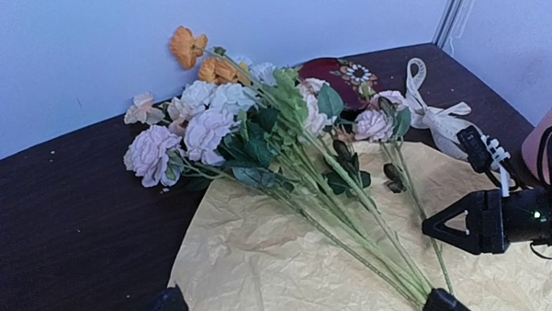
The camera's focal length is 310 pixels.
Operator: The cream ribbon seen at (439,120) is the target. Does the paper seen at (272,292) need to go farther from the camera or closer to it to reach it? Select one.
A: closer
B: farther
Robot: B
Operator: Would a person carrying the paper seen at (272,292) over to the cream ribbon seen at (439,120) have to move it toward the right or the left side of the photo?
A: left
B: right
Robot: B
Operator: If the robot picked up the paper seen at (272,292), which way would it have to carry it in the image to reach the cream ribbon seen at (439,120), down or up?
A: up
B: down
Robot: A
